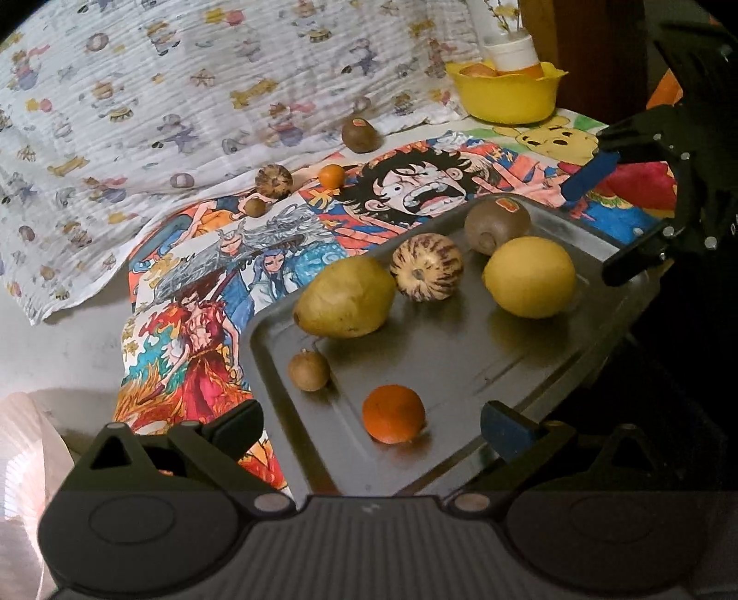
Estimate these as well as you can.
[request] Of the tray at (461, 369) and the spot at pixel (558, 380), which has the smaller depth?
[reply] the spot at pixel (558, 380)
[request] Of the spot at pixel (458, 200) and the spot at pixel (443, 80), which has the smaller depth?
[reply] the spot at pixel (458, 200)
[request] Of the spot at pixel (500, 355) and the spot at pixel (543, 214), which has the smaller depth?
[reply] the spot at pixel (500, 355)
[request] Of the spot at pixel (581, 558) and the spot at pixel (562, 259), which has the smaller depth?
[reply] the spot at pixel (581, 558)
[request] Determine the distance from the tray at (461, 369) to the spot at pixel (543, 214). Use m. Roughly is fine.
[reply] Just about 0.19 m.
